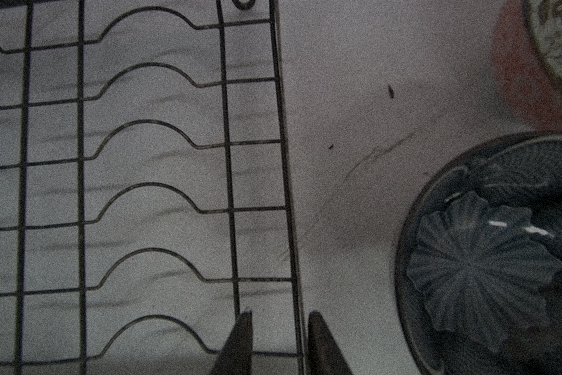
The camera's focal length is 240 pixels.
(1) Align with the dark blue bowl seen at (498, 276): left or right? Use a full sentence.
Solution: Horizontally, the dark blue bowl seen at (498, 276) is offset from the gripper to the right.
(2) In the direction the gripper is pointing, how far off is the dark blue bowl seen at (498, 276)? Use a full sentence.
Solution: The approach depth from the fingertips to the dark blue bowl seen at (498, 276) is about 3.5 centimeters.
